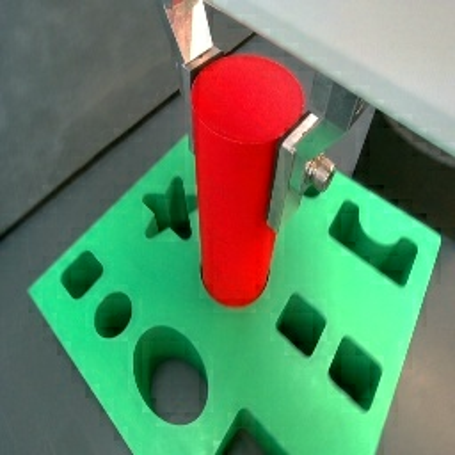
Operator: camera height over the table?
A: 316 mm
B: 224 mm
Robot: B
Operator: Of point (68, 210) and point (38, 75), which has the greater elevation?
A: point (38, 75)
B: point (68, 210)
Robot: A
